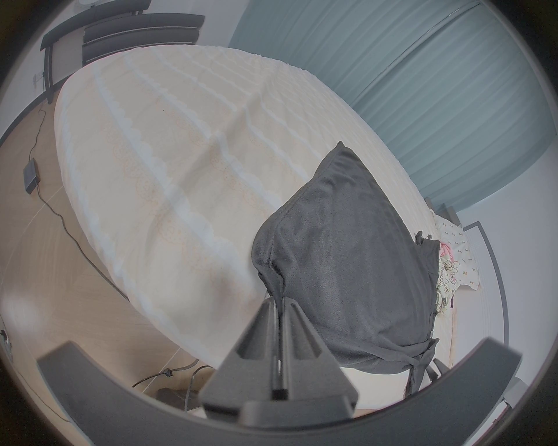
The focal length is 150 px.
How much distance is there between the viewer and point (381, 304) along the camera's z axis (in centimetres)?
17.5

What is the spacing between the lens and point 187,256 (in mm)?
102

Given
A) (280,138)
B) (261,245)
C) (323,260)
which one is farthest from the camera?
(280,138)

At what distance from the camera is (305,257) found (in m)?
0.14

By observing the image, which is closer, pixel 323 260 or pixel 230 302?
pixel 230 302

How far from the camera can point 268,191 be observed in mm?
165

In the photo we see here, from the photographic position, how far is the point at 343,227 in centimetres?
19.4

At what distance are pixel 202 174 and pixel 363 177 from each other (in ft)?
1.02

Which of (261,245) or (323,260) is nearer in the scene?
(261,245)

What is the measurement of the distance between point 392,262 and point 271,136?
0.992 ft

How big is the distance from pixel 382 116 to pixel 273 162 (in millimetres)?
1548

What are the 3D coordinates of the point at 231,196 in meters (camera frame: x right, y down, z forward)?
(-0.045, -0.026, 0.140)

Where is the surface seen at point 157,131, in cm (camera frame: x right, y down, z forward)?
(-13.1, -10.0, 12.1)

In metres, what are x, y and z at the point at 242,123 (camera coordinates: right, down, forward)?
(-0.049, -0.139, 0.184)

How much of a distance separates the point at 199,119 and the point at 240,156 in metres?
0.08

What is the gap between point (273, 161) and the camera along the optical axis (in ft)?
0.62

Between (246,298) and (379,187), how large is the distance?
0.38 meters

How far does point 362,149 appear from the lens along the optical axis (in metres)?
0.44

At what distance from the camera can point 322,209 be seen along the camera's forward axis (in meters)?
0.18

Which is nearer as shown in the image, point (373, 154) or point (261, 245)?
point (261, 245)

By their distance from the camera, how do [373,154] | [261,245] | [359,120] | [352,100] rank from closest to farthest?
[261,245] < [373,154] < [359,120] < [352,100]

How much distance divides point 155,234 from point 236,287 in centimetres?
7.5

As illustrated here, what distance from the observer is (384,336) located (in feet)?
0.50
